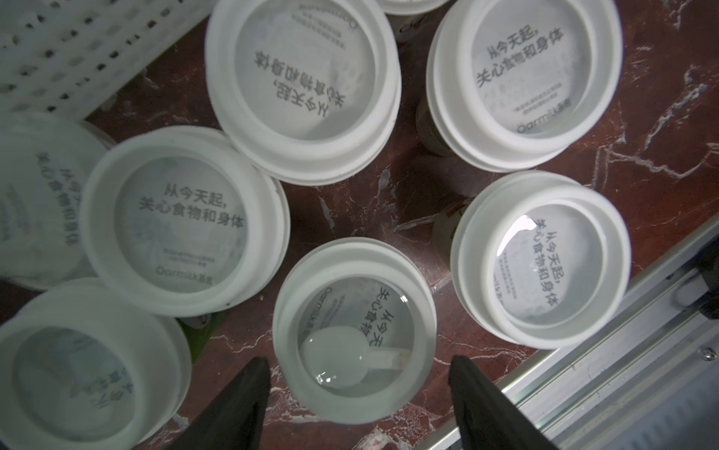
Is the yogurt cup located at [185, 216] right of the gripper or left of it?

Left

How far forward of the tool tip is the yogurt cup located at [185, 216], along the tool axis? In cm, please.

3.0 cm

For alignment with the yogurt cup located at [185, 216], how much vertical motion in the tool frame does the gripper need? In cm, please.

4.4 cm up

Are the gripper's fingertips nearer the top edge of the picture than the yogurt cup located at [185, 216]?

No

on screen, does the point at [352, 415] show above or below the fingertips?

Below

